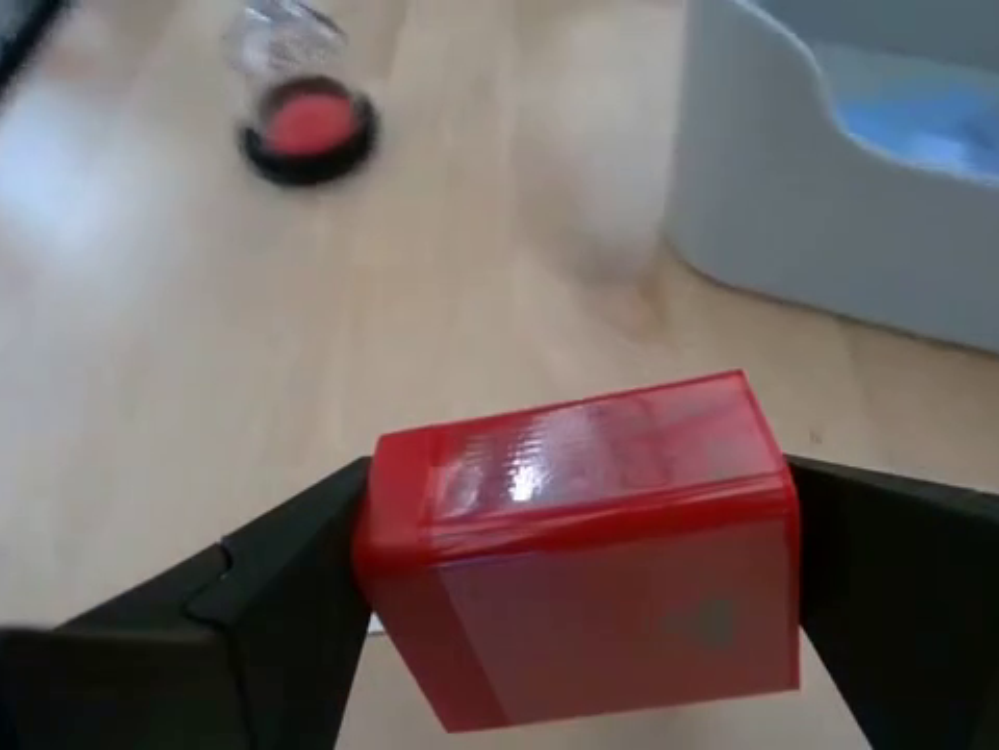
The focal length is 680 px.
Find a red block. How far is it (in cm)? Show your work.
Position in the image: (579, 534)
Opposite edges: (363, 587), (798, 525)
Size in the image = sqrt((798 - 363)**2 + (587 - 525)**2) = 439 px
True size ~ 5.2 cm
Depth = focal length * true size / size in the image = 680 * 5.2 / 439 = 8.1 cm
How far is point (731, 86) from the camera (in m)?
0.147
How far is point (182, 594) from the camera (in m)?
0.063
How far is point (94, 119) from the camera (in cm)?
23.8
